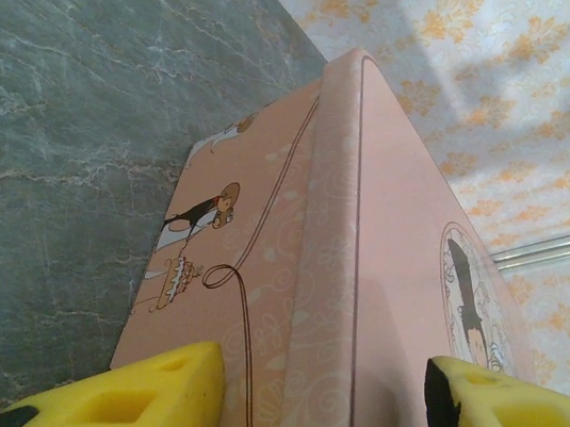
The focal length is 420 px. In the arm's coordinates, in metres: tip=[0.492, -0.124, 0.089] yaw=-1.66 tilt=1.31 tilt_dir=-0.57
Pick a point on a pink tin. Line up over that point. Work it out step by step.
Pink tin: pixel (378, 246)
Where the gripper would land: (325, 380)
Error right in the picture: about 0.002 m
Error up in the picture: about 0.031 m
Picture right, in the arm's axes = (cos(yaw), sin(yaw)) = (cos(-1.66), sin(-1.66)) = (-0.089, -0.996)
Picture up, in the arm's axes = (-sin(yaw), cos(yaw)) = (0.996, -0.089)
Move = error right * picture right + error up * picture up = 0.002 * (-0.089, -0.996) + 0.031 * (0.996, -0.089) = (0.031, -0.005) m
Goal = tip + move = (0.492, -0.124) + (0.031, -0.005) = (0.523, -0.129) m
Distance to move = sqrt(0.031^2 + (-0.005)^2) = 0.031 m
Already lined up (within 0.02 m)? 0.031 >= 0.02, so no
